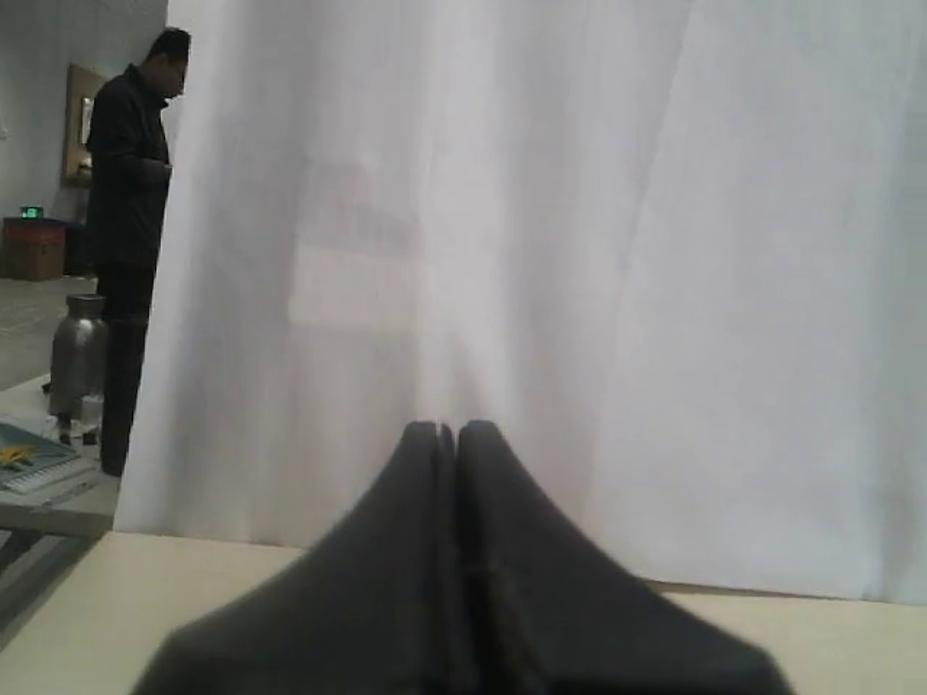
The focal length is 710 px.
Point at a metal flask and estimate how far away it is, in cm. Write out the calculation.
Pixel: (77, 349)
Opposite edges: (75, 419), (81, 293)
Apparent span = sqrt((81 - 75)^2 + (419 - 293)^2) = 126 px
Real span: about 15.7 cm
Depth = focal length * real span / apparent span = 710 * 15.7 / 126 = 88.5 cm
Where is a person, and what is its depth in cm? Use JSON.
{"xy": [135, 217], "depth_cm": 210.7}
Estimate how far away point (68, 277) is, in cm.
446.8
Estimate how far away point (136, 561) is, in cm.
59.3
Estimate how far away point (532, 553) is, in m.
0.075
